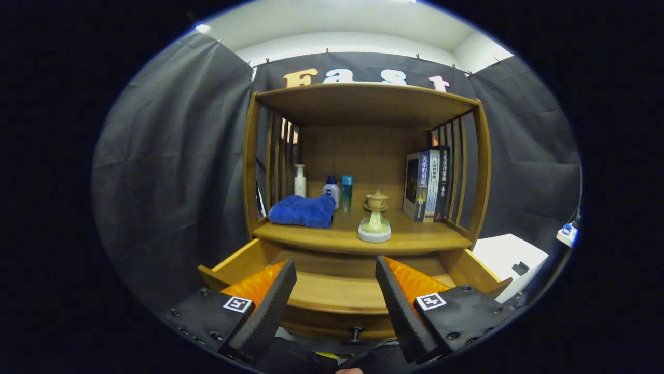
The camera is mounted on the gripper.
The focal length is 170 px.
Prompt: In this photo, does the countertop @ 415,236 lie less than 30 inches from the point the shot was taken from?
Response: Yes.

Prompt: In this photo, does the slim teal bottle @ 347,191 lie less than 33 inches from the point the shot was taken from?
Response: Yes.

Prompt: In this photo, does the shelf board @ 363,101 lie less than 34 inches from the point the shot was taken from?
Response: Yes.

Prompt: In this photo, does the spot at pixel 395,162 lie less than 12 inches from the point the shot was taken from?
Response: No.

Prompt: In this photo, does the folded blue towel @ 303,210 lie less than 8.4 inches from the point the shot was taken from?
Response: No.

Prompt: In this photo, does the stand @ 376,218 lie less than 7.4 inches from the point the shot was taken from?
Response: No.

